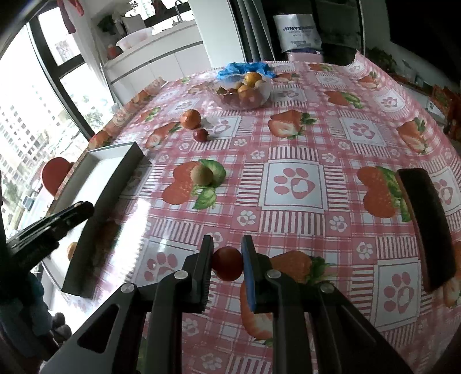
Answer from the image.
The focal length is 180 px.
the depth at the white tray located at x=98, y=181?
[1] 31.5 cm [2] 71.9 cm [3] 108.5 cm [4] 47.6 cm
1
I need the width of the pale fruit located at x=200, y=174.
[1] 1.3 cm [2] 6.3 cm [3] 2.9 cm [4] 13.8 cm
3
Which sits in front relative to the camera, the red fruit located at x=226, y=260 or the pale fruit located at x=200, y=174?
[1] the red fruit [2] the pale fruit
1
